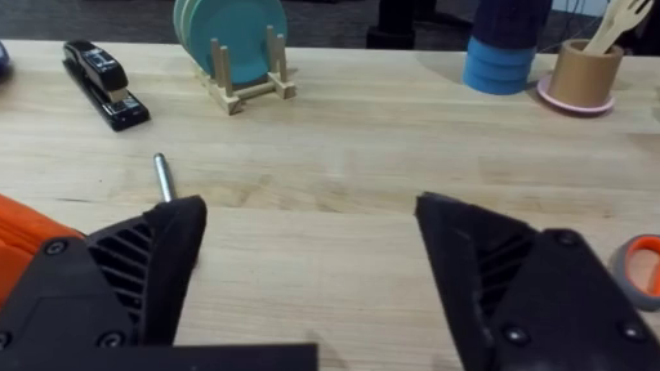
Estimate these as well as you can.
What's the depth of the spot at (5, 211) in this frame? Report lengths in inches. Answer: 10.6 inches
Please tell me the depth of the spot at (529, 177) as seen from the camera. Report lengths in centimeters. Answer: 44.1 centimeters
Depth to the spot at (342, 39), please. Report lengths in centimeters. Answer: 269.7 centimeters
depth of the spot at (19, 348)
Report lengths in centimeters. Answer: 10.5 centimeters
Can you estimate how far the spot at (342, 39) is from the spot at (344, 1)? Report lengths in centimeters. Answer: 58.9 centimeters
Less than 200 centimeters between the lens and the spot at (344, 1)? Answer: no
